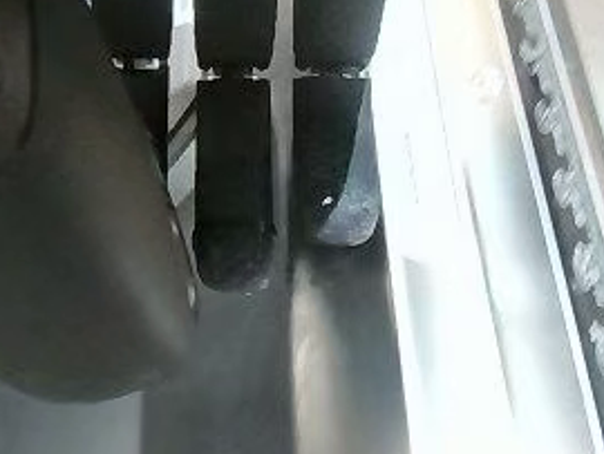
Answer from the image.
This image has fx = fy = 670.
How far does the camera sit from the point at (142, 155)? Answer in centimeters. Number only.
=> 7.1
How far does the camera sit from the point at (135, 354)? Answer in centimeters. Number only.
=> 8.1
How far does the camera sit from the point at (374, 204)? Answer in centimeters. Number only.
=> 13.4
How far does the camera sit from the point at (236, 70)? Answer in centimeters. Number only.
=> 12.0
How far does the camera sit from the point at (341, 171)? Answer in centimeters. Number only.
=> 12.9
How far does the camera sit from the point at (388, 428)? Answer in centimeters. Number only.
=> 15.8
